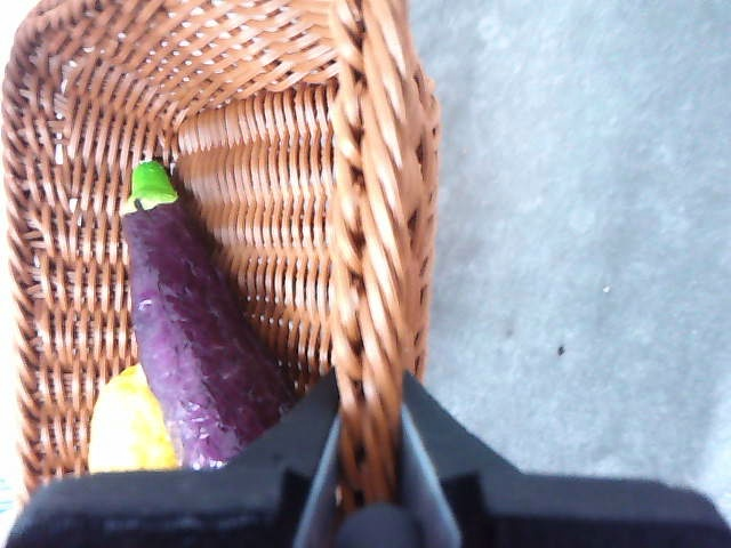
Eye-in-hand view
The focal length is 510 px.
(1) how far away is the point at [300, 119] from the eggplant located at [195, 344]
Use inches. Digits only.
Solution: 3.5
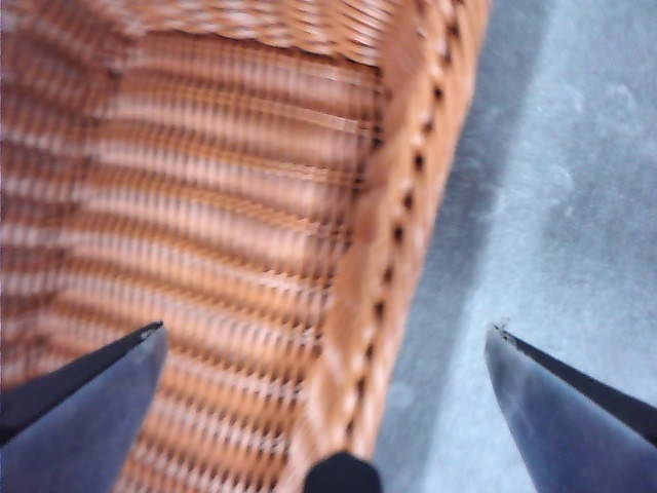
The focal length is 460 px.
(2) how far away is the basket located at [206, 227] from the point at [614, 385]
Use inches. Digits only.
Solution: 6.9
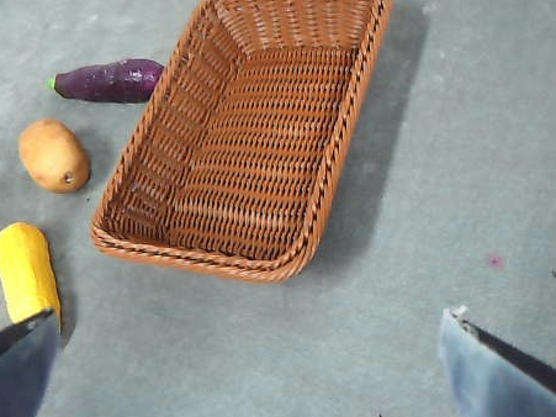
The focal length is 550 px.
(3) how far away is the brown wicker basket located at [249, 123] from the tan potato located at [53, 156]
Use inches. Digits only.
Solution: 7.3
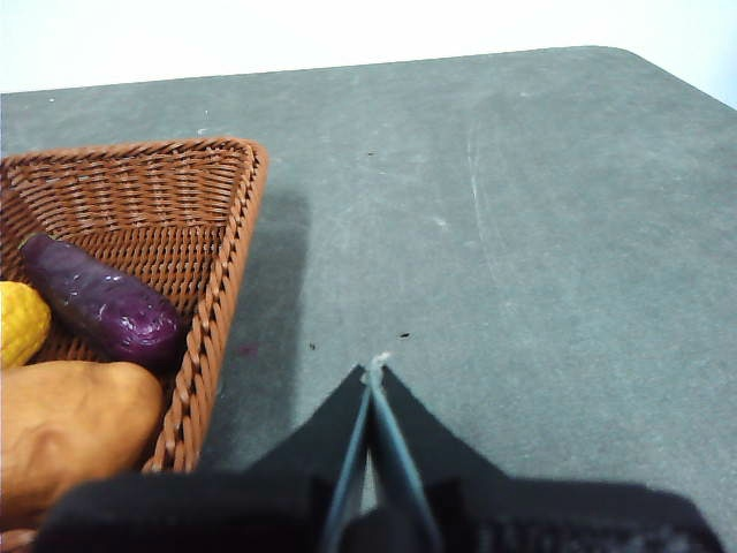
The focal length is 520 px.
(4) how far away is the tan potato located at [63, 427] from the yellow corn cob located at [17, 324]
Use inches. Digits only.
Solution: 3.9
